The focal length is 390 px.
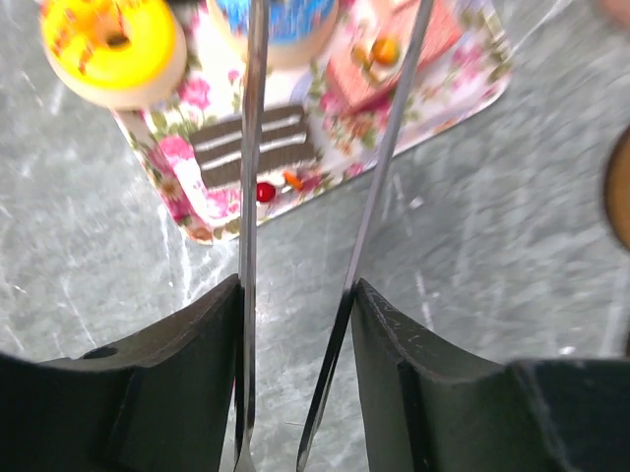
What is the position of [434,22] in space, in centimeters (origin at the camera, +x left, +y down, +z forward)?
(-6.0, -10.8, 19.1)

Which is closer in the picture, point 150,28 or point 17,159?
point 150,28

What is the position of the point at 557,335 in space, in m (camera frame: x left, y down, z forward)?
(-0.162, 0.065, 0.253)

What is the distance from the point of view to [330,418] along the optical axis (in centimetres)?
26.2

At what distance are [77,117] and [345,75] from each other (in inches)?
6.55

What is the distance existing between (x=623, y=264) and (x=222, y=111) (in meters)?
0.271

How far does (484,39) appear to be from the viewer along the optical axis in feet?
0.714

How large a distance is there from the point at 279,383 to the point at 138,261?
12.3 cm

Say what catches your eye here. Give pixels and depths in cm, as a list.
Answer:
- pink square cake (399,49): 18.2 cm
- yellow iced doughnut (113,49): 19.4 cm
- chocolate-striped slab (283,154): 20.8 cm

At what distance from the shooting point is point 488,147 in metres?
0.235

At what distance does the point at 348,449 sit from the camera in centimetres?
26.6

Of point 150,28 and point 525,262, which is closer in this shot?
point 150,28

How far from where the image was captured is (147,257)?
0.810 feet

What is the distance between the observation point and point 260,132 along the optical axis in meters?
0.207

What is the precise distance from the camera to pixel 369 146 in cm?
23.3

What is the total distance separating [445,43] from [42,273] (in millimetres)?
278

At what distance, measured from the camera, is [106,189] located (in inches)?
9.48

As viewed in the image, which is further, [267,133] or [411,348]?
[267,133]
